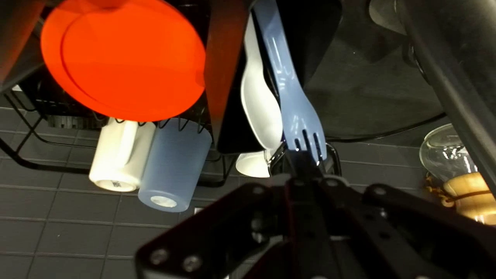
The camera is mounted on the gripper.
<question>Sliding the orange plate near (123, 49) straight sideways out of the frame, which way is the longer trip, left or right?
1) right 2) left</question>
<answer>1) right</answer>
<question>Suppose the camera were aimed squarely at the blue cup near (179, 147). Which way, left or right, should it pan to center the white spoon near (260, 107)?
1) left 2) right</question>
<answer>2) right</answer>
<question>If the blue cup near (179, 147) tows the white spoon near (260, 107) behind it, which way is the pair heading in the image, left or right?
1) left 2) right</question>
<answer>1) left</answer>
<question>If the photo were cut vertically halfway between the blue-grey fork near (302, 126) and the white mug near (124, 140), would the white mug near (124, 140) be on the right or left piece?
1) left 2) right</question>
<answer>1) left</answer>
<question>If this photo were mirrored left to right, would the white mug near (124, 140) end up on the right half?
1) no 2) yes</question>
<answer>2) yes</answer>
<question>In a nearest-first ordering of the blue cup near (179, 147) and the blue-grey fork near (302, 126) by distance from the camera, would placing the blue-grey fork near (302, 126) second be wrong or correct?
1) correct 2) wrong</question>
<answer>2) wrong</answer>
